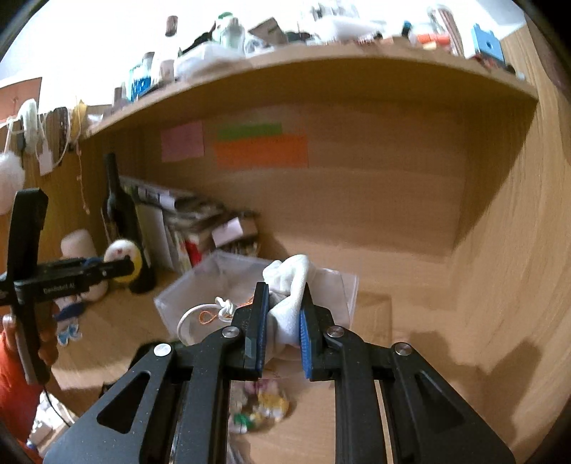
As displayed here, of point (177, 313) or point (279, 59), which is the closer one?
point (279, 59)

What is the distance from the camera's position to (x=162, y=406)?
0.043 metres

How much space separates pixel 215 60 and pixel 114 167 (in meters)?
0.290

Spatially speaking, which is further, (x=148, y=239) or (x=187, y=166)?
(x=187, y=166)

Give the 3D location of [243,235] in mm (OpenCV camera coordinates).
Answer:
(-72, -2, 431)

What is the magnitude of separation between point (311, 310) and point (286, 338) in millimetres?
18

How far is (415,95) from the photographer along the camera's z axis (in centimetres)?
23.1

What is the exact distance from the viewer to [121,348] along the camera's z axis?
0.253m

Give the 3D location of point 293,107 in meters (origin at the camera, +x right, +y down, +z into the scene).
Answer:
(0.025, -0.239, 0.359)

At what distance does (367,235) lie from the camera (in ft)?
1.363

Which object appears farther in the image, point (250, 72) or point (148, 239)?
point (148, 239)

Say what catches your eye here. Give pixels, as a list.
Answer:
- bin (342, 289)

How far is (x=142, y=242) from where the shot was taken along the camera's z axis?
38.5 cm

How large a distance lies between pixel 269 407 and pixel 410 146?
17.42 inches

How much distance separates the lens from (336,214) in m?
0.421

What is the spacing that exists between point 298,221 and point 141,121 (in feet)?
1.239

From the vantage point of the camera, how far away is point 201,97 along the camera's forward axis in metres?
0.245

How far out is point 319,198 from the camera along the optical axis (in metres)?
0.419
